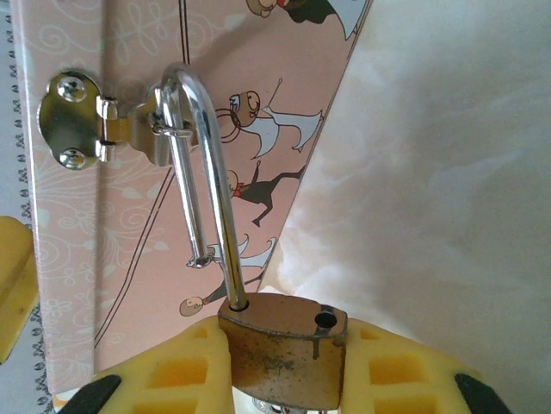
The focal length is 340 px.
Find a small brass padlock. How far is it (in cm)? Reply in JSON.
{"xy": [286, 340], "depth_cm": 7.5}
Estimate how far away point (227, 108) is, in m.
0.100
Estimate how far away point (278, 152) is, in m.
0.119
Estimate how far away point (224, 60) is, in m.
0.091
